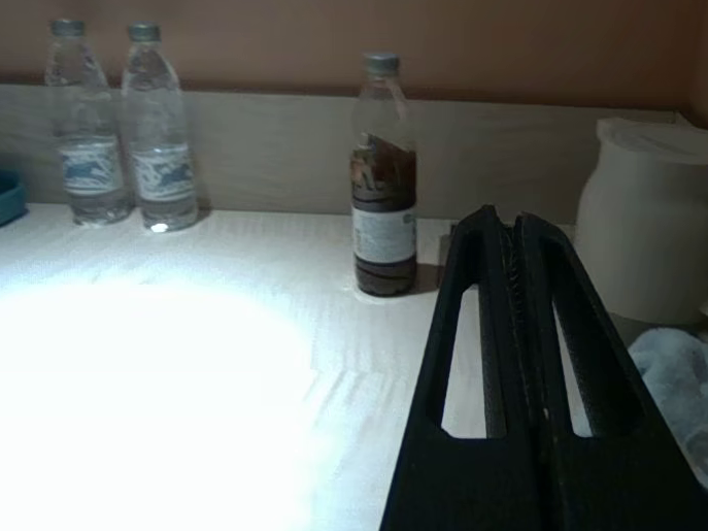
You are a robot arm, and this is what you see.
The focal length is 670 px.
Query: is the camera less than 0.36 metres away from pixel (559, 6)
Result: No.
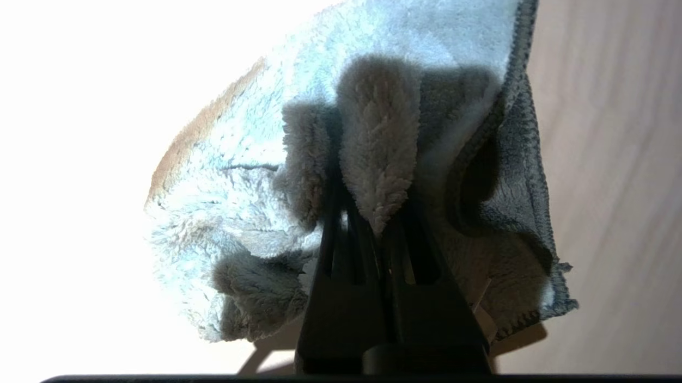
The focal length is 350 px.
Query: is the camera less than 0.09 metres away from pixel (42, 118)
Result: No.
